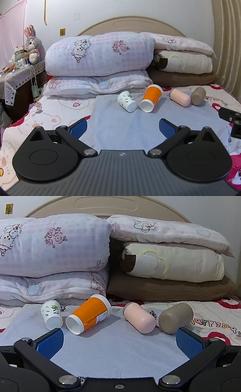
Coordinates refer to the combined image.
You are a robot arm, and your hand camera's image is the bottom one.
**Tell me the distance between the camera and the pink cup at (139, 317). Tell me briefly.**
The camera is 0.494 metres from the pink cup at (139, 317).

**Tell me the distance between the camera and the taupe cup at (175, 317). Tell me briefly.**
The camera is 0.470 metres from the taupe cup at (175, 317).

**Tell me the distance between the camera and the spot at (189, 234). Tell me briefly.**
The camera is 0.688 metres from the spot at (189, 234).

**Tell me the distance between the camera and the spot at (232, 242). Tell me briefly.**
The camera is 1.155 metres from the spot at (232, 242).

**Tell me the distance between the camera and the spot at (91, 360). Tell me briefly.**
The camera is 0.381 metres from the spot at (91, 360).

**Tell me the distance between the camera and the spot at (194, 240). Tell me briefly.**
The camera is 0.685 metres from the spot at (194, 240).

